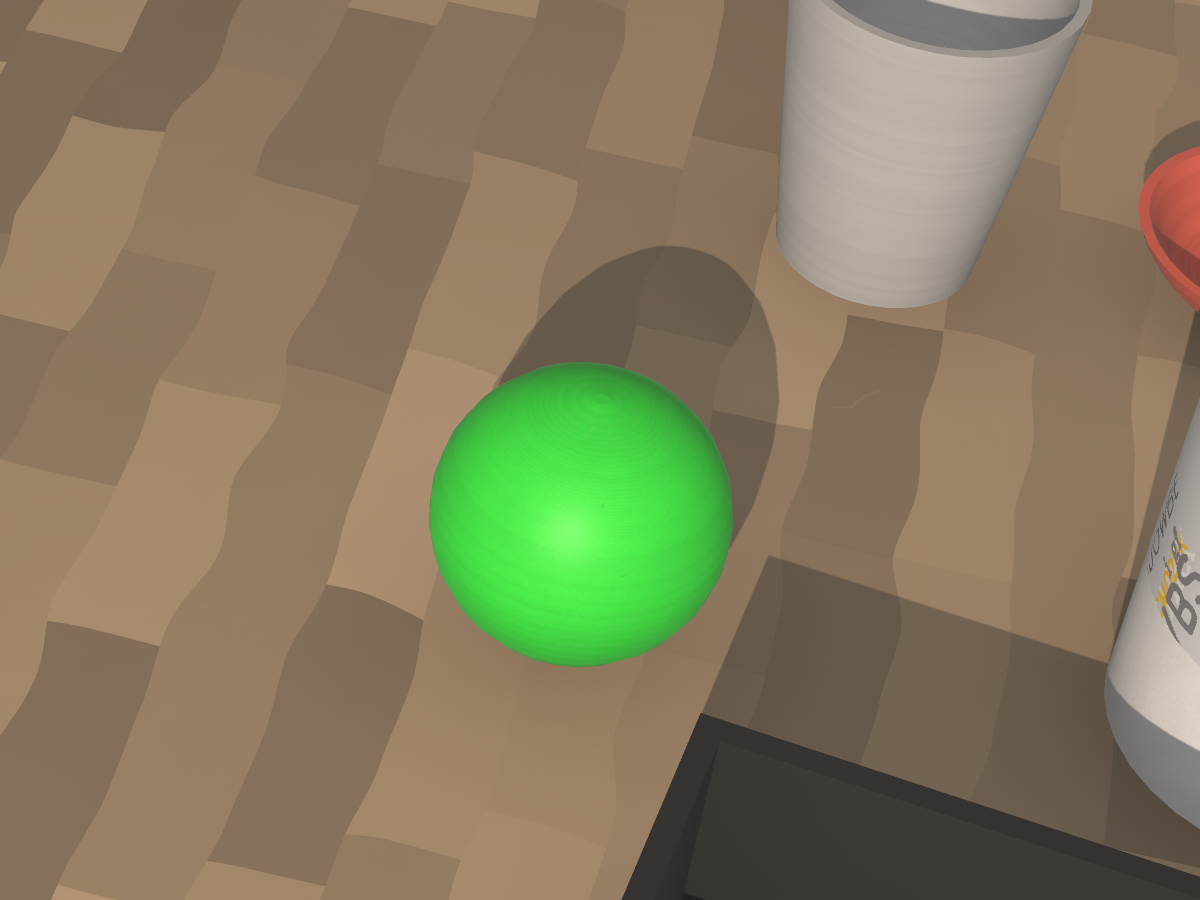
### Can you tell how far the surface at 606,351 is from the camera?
79.7 cm.

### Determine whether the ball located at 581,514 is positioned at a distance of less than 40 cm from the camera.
Nope.

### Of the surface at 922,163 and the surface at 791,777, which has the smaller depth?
The surface at 791,777.

